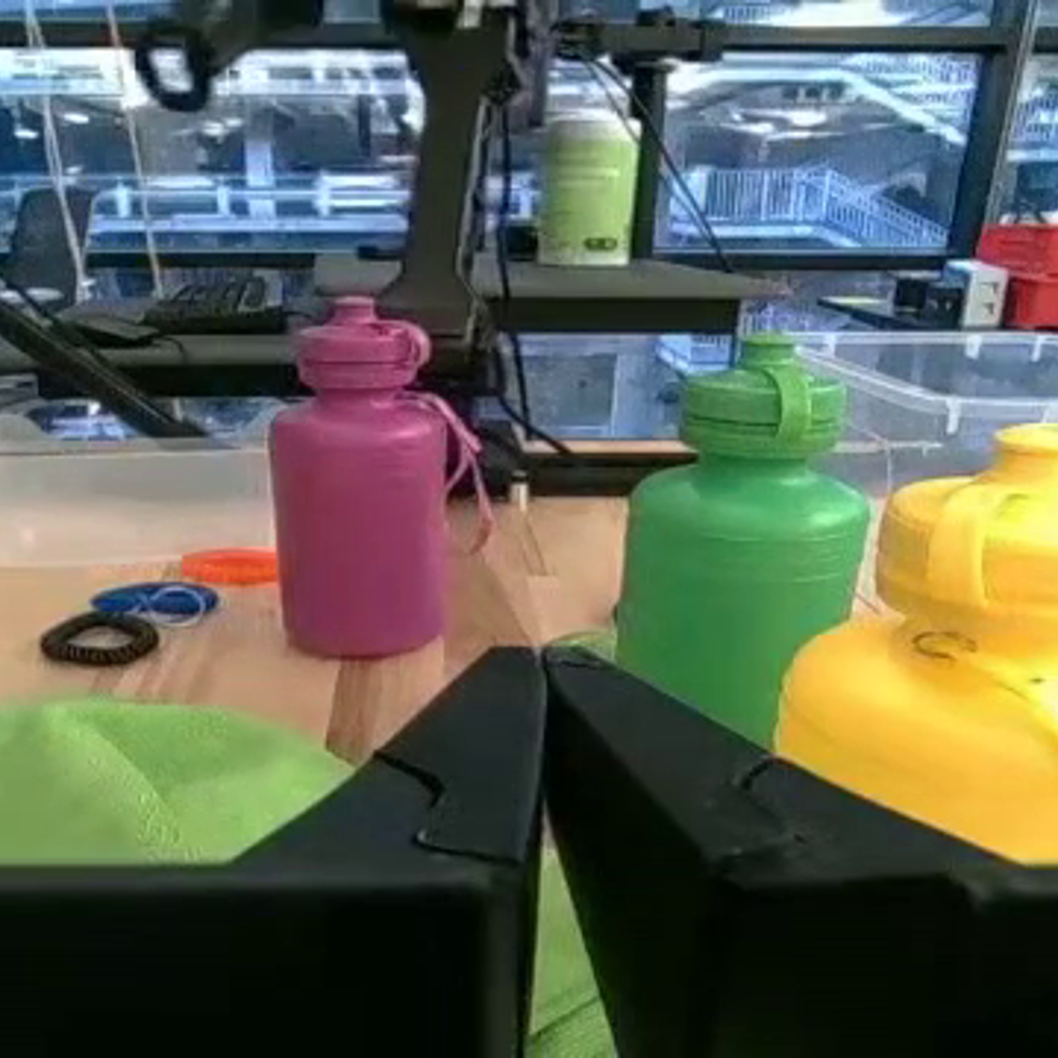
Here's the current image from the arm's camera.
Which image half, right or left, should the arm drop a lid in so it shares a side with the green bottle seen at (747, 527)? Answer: right
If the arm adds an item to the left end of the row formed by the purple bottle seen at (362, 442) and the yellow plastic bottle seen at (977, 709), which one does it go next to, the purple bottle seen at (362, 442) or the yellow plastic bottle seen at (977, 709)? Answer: the purple bottle
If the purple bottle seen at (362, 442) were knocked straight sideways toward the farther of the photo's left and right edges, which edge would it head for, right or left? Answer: right
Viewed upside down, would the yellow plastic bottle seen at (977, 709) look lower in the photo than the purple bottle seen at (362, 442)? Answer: no
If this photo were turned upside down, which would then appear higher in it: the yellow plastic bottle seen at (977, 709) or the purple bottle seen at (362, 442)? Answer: the yellow plastic bottle
